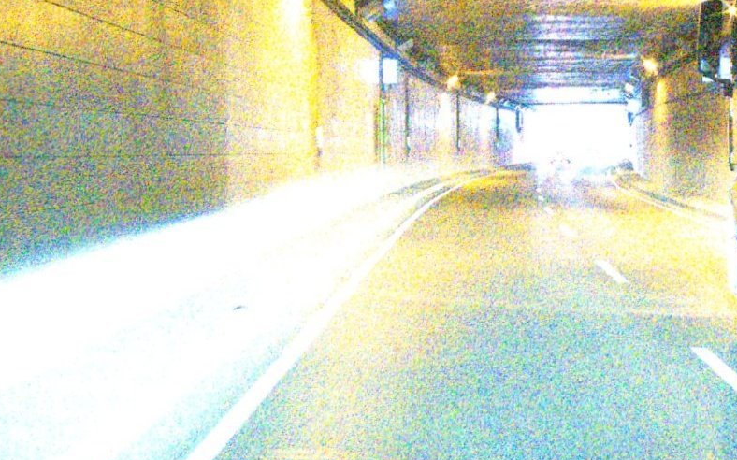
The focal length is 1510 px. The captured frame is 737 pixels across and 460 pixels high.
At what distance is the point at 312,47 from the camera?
23872 millimetres

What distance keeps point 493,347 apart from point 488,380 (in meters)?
1.69

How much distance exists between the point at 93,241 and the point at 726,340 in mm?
5024

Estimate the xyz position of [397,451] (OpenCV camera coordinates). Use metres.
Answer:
(0.15, 1.05, 7.62)

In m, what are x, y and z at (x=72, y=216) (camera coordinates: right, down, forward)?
(-1.85, -0.09, 9.74)

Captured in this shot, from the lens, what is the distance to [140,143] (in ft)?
38.6

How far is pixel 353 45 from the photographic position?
31.4 meters

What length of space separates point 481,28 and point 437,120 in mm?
22324

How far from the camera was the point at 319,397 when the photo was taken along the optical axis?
367 inches

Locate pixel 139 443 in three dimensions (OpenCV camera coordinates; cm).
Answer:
(-115, 103, 787)

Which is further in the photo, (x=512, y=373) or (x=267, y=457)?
(x=512, y=373)

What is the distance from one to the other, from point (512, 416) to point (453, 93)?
208 ft

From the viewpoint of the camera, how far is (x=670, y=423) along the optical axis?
8405 millimetres

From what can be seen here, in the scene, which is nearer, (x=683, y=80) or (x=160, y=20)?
(x=160, y=20)

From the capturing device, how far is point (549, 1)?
111 ft

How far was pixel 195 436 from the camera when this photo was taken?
804cm

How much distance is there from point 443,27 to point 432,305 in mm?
27304

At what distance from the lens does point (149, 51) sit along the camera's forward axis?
12.1 meters

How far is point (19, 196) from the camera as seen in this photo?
339 inches

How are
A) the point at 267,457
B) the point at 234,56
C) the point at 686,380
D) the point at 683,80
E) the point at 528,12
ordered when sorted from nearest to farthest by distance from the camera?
1. the point at 267,457
2. the point at 686,380
3. the point at 234,56
4. the point at 528,12
5. the point at 683,80

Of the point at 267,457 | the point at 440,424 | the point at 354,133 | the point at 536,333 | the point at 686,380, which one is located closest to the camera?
the point at 267,457

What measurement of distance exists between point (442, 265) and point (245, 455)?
12015 mm

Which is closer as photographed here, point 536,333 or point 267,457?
point 267,457
